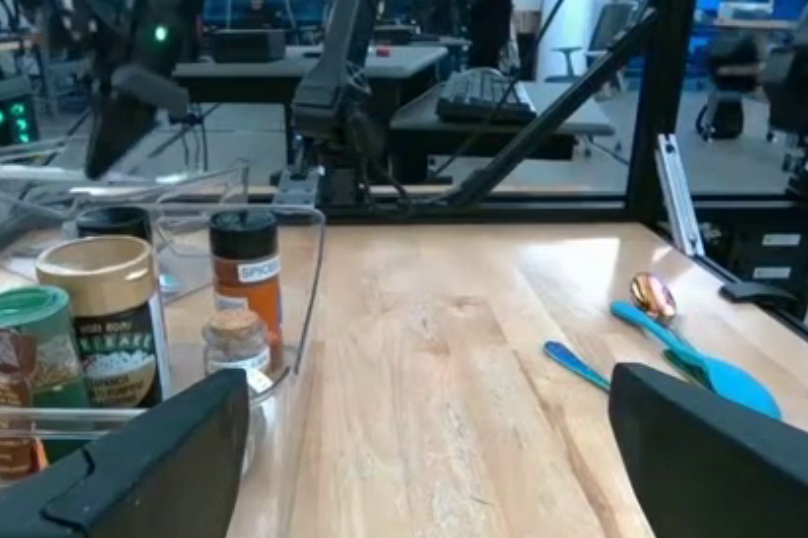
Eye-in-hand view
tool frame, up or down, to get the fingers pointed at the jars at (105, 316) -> Down.
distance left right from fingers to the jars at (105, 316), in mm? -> Left by 144mm.
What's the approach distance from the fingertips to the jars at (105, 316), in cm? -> 20.1cm.
